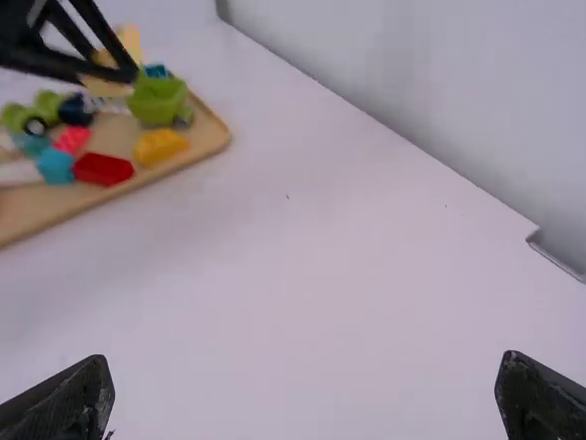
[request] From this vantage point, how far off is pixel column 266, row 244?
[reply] Approx. 40.4 cm
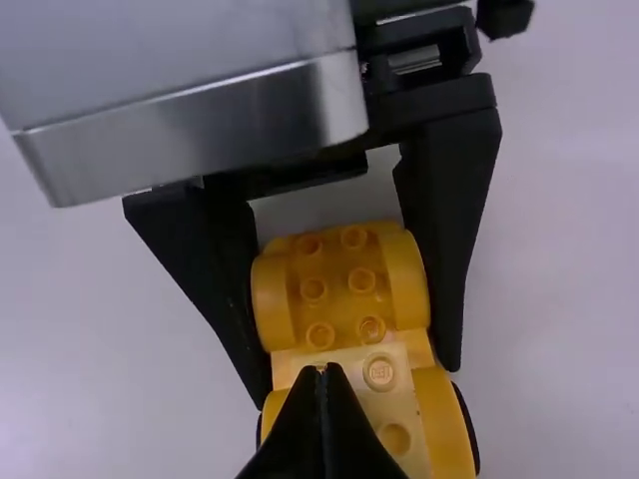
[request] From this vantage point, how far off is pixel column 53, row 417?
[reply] Approx. 14.3 cm
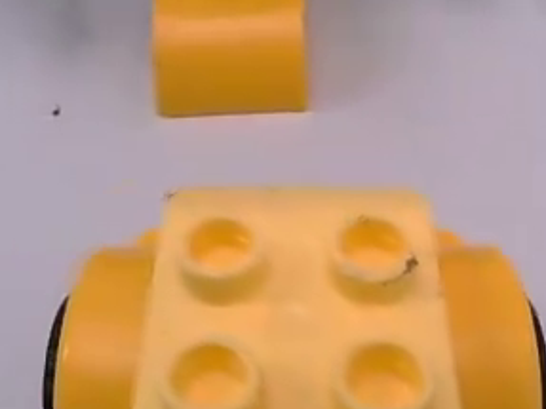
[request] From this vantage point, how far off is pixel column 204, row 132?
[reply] Approx. 16.0 cm
